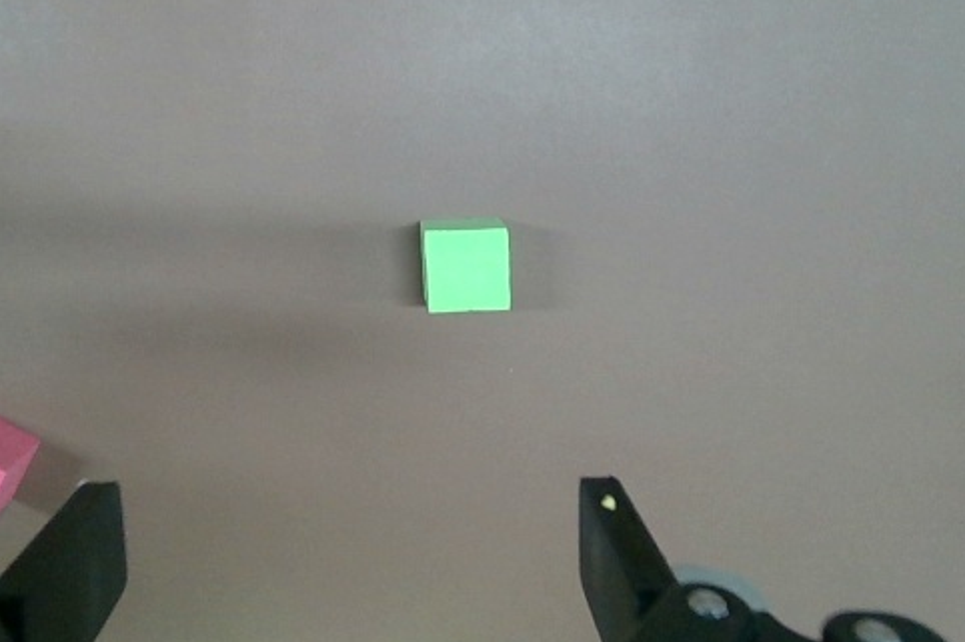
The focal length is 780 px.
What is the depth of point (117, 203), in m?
0.605
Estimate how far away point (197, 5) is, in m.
0.584
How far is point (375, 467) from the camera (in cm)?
62.9
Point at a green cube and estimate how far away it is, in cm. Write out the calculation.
Location: (465, 253)
Endpoints: (424, 266), (510, 264)
Size in the image = sqrt((510 - 424)^2 + (266 - 264)^2) = 86 px
True size ≈ 6.1 cm
Distance from the camera = focal length * true size / size in the image = 780 * 6.1 / 86 = 55.3 cm
